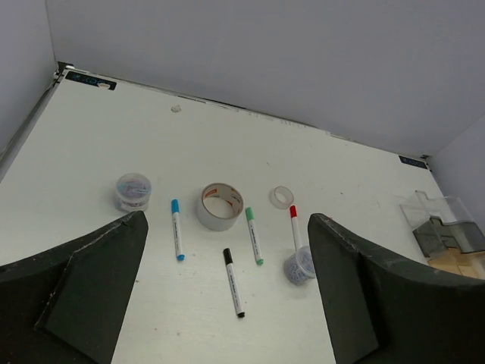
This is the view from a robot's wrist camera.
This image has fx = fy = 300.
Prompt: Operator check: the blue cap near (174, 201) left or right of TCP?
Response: left

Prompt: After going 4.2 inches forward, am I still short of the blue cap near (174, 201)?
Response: yes

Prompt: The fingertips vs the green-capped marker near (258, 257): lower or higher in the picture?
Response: higher

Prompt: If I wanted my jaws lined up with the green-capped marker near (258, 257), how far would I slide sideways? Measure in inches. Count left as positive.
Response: -2

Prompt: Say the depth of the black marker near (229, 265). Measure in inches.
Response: 21

